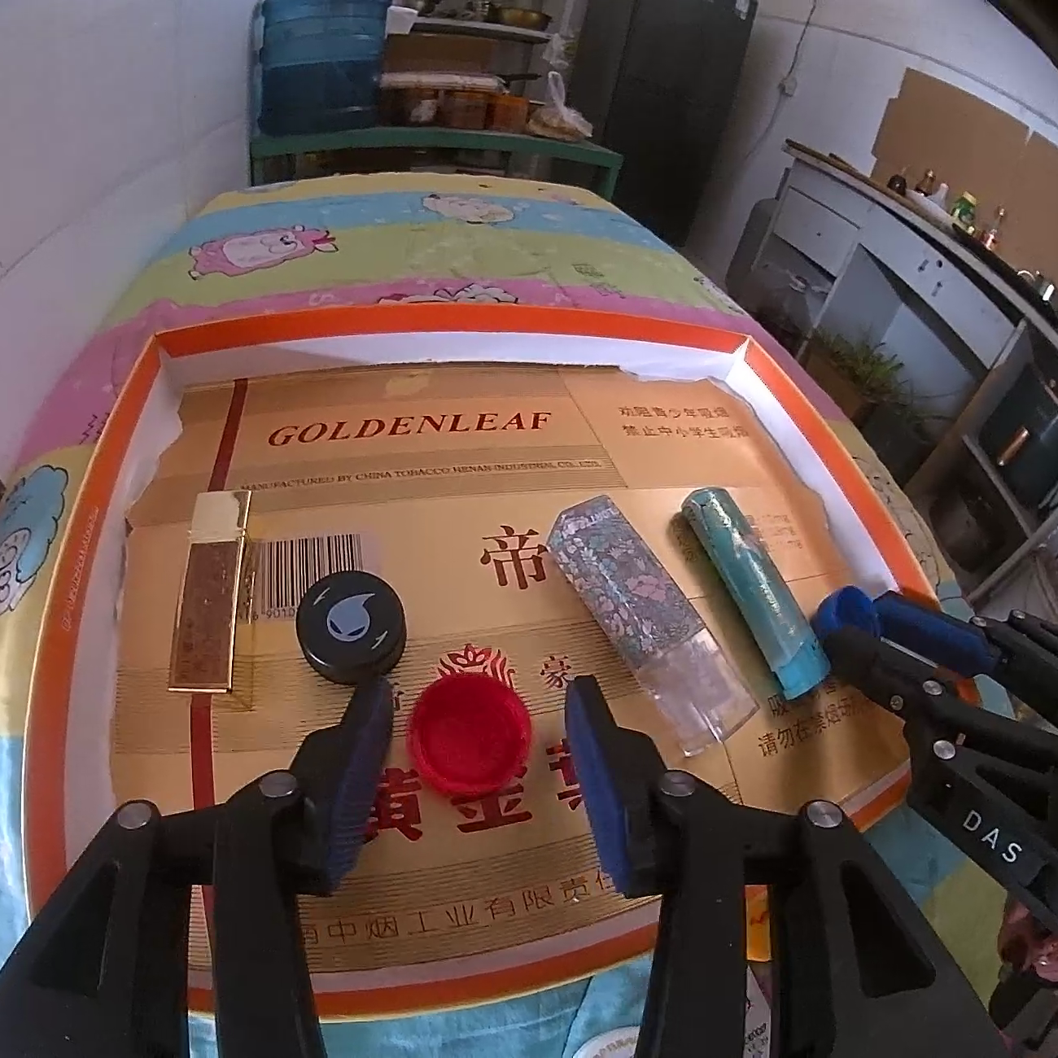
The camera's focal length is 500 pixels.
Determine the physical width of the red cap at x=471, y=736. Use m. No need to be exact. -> 0.03 meters
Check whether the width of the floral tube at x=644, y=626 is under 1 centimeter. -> No
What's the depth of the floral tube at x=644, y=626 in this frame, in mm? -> 131 millimeters
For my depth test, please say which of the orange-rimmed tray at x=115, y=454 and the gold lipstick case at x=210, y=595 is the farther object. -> The orange-rimmed tray
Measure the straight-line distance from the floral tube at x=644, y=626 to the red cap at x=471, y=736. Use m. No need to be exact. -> 0.05 meters
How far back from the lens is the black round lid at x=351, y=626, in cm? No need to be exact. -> 13 centimeters
